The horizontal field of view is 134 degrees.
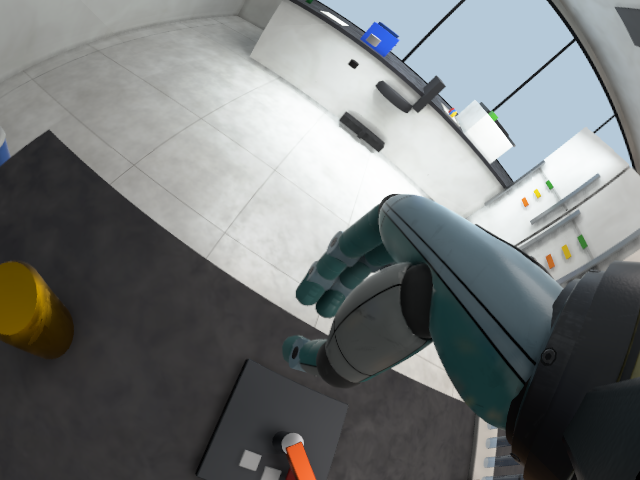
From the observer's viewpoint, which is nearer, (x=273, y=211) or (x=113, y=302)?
(x=113, y=302)

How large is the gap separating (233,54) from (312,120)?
3.637ft

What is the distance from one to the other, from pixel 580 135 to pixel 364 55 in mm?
2304

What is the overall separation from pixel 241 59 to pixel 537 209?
10.300 ft

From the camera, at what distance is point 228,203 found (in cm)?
134.6

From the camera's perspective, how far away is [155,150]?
1.227 meters

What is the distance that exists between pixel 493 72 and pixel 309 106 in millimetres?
2443

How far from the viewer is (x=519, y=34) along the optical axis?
6.673 feet

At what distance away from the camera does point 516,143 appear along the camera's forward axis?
3015 millimetres

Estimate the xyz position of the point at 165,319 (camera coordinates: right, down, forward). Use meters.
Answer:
(-0.180, 0.093, 0.276)

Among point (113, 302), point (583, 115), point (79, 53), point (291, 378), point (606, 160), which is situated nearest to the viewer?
point (113, 302)

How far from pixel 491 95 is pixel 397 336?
3.937 m

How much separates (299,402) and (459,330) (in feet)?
1.007

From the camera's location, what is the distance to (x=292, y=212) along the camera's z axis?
1571mm

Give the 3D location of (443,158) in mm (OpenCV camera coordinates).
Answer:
(1248, -824, 2500)

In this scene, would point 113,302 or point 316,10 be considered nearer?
point 113,302

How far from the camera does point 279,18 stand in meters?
1.952

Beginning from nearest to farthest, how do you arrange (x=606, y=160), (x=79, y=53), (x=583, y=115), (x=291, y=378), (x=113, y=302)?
(x=113, y=302) → (x=291, y=378) → (x=79, y=53) → (x=606, y=160) → (x=583, y=115)

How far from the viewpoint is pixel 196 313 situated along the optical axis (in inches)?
11.90

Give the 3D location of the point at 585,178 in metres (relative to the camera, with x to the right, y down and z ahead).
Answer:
(2.282, -0.529, 1.527)

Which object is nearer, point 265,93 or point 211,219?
point 211,219

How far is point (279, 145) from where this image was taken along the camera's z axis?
182.1 centimetres

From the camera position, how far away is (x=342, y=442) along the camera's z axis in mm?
310
